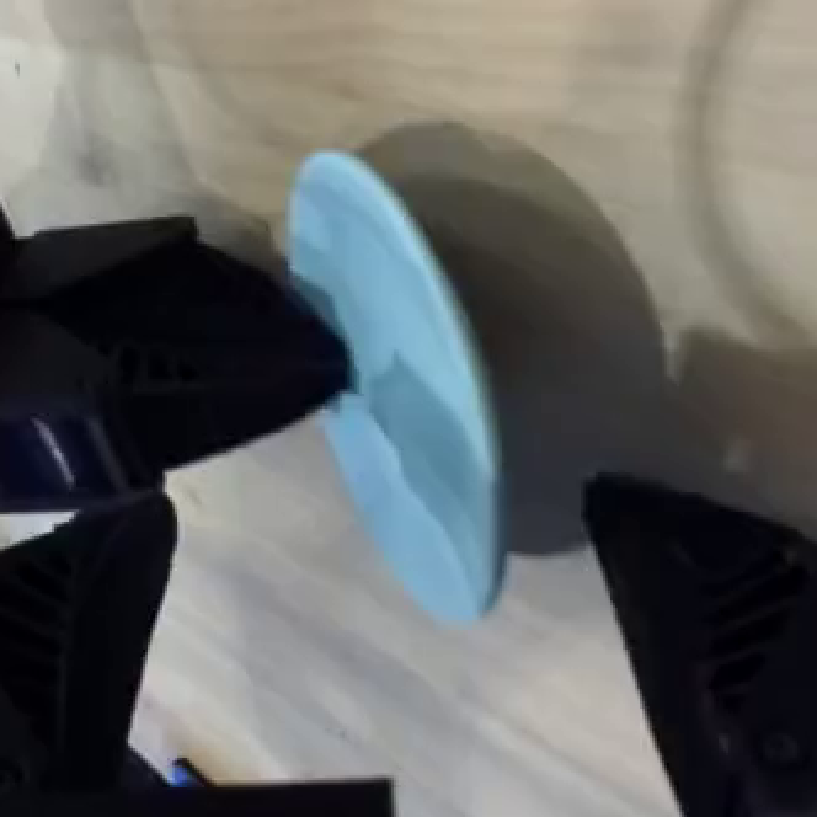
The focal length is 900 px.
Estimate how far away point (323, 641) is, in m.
0.337
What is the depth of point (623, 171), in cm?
17.9
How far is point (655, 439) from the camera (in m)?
0.199
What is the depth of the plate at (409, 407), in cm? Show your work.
Real size ≈ 10.7 cm
Edge pixels: (343, 154), (460, 622)
Apparent size = √((460 - 343)² + (622 - 154)²) = 482 px
Distance from the camera = focal length · real size / apparent size = 900 · 10.7 / 482 = 20.0 cm
